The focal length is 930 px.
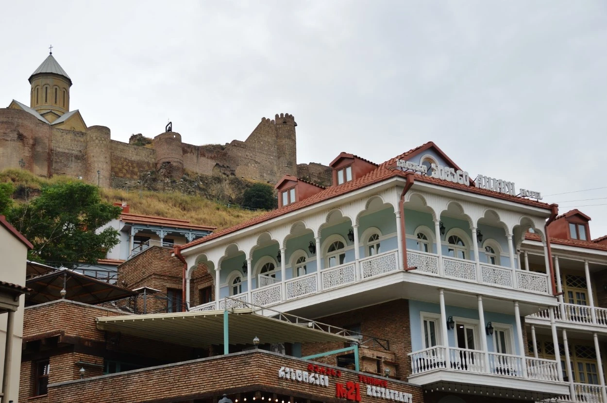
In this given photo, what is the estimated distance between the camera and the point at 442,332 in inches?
1116

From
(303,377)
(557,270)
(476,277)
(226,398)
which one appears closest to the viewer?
(226,398)

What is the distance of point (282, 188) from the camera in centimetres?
3459

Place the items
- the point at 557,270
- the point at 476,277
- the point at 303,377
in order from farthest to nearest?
the point at 557,270 > the point at 476,277 > the point at 303,377

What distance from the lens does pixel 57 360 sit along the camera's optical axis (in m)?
27.1

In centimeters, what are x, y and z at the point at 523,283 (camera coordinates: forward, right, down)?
(3020, 714, 266)

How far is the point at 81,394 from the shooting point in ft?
84.3

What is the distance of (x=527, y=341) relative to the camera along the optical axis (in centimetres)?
3192

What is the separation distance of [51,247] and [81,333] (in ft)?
71.5

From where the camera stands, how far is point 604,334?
35.3 metres

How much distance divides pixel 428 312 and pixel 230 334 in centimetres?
626

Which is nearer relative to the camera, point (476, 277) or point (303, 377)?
point (303, 377)

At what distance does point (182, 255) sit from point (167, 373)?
32.7ft

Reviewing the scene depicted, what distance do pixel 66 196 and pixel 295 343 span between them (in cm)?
2524

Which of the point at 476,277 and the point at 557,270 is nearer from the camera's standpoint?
the point at 476,277

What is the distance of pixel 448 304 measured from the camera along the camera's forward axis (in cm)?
2966

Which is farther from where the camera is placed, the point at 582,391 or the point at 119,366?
the point at 582,391

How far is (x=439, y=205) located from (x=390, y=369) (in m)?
5.38

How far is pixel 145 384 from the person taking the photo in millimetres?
24797

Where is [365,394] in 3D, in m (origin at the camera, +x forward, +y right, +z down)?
(25.73, 1.71, 5.33)

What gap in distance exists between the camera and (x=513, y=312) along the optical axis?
30922 mm

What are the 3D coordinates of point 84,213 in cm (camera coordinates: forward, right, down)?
(5188, -1221, 69)

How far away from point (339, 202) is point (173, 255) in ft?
27.7
